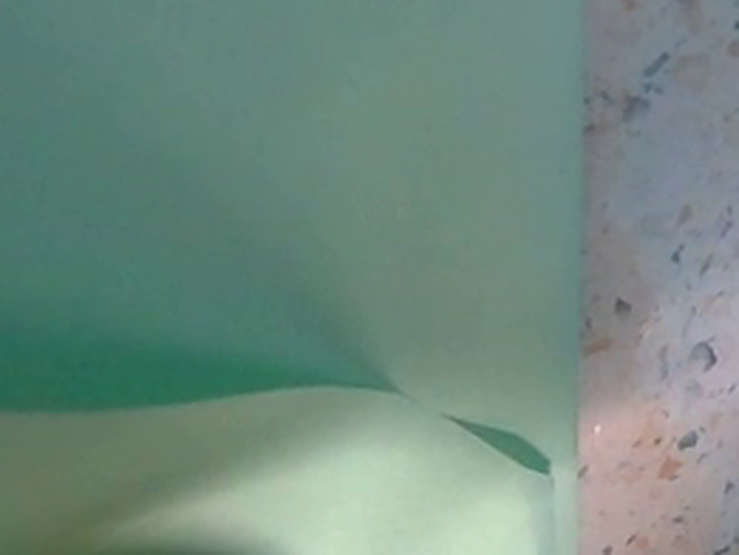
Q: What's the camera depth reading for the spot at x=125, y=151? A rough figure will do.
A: It's about 7 cm away.
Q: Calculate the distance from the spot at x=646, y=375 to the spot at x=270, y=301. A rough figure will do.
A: Estimated: 4 cm.
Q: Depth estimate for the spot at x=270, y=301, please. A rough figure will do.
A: 8 cm.
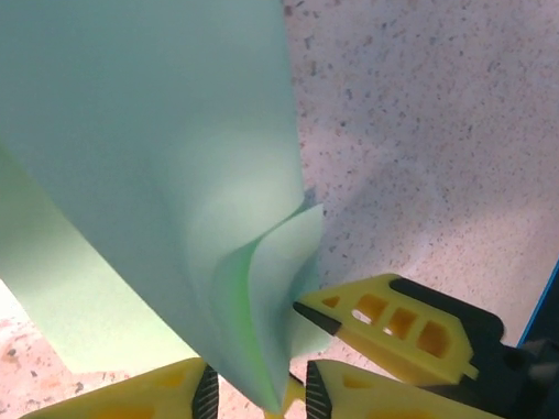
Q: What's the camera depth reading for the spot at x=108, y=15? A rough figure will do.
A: It's about 9 cm away.
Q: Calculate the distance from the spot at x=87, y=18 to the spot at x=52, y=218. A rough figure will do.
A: Estimated: 4 cm.
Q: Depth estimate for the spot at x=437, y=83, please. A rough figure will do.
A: 20 cm.
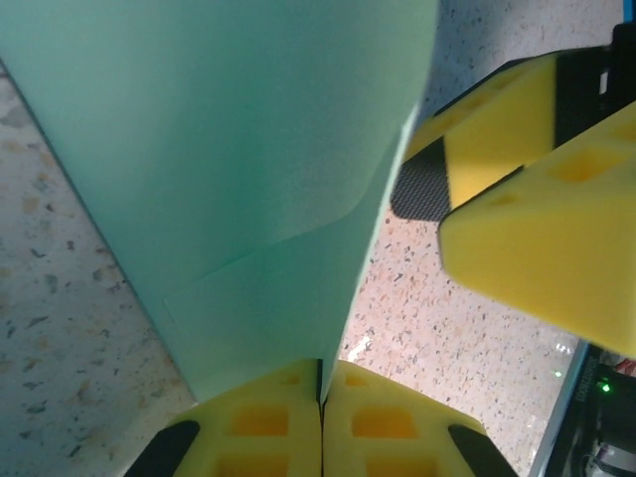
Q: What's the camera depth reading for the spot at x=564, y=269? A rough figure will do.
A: It's about 7 cm away.
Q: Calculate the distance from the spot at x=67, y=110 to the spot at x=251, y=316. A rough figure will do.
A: Estimated: 6 cm.
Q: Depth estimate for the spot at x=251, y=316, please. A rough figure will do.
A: 10 cm.
